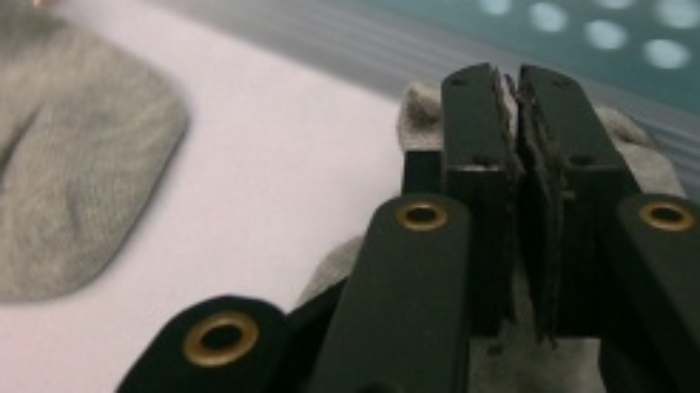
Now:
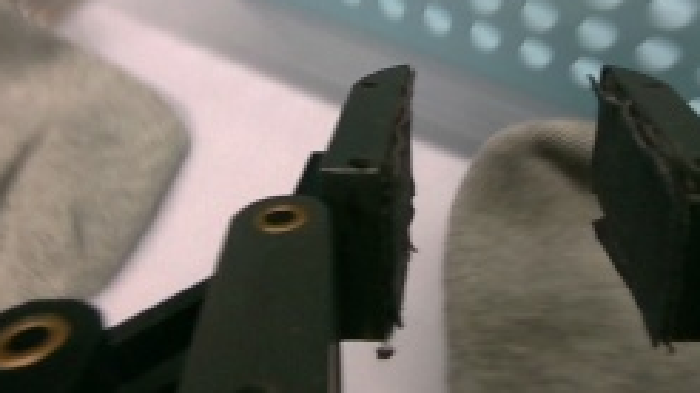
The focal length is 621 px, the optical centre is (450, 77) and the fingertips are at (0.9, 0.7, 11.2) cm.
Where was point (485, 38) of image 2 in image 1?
[493, 3]
